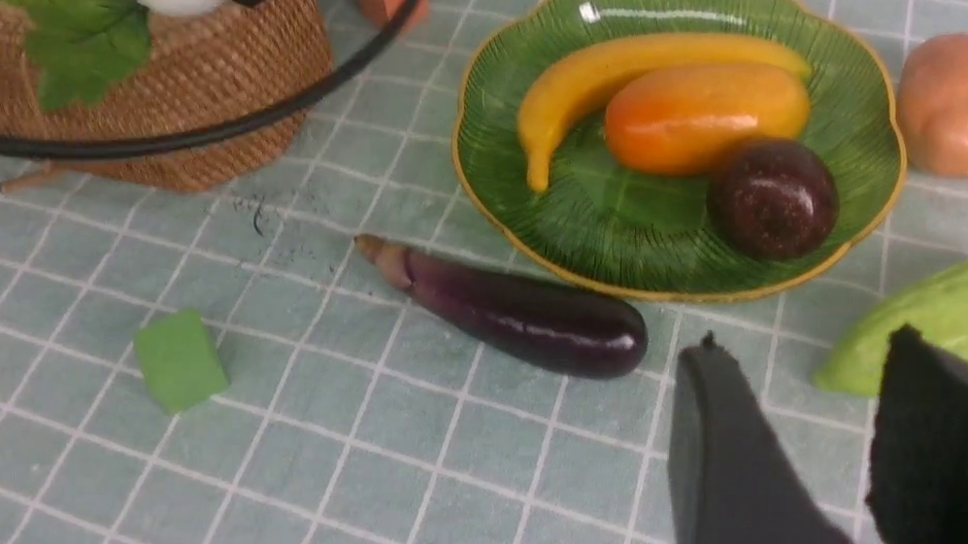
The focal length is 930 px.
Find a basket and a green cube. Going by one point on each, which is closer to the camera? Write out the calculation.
Basket: pixel (240, 56), depth ≈ 54.0 cm
Green cube: pixel (180, 367), depth ≈ 48.7 cm
Comparison: 48.7 < 54.0
Closer to the camera: green cube
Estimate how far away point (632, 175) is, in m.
0.56
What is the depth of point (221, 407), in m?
0.50
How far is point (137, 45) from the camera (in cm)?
50.1
